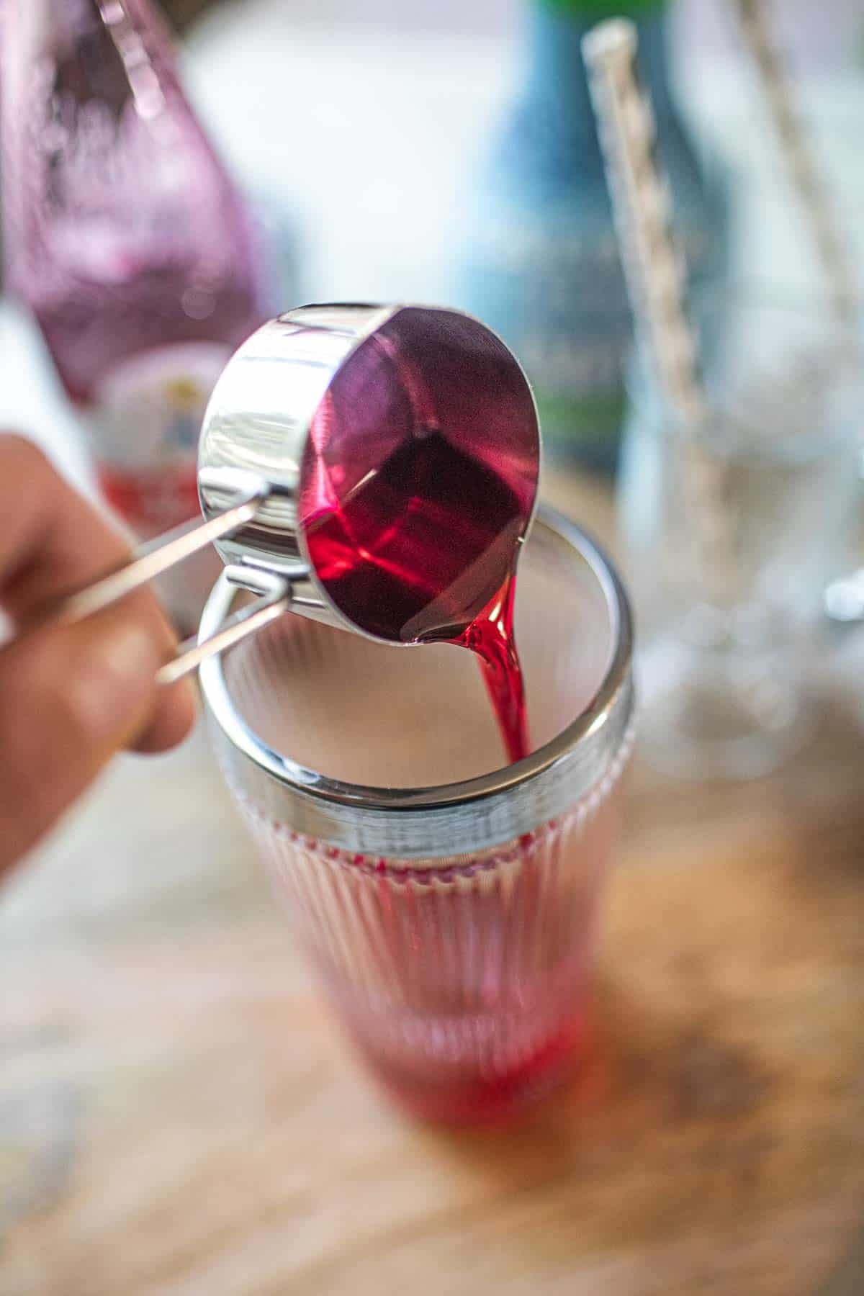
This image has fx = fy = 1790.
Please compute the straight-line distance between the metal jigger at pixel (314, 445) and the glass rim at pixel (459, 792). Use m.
0.069 m.
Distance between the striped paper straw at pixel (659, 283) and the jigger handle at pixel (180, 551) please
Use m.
0.205 m.
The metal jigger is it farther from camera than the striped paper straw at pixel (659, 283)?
No.
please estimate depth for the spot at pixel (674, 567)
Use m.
0.529 m.
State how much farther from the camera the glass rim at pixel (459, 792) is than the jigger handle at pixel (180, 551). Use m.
0.046 m.
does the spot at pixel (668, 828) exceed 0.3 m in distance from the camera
Yes.
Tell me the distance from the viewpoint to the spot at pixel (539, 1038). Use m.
0.420 m.
